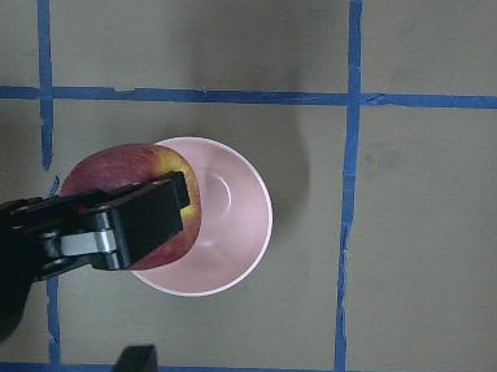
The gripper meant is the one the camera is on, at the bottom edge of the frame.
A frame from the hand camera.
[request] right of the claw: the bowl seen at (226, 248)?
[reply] No
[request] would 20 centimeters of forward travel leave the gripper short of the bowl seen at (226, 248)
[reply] Yes
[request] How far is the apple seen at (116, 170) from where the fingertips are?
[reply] That's about 0.214 meters.
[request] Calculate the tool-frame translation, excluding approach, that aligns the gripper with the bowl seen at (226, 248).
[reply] It's 0.070 meters left and 0.067 meters down in the gripper's frame.
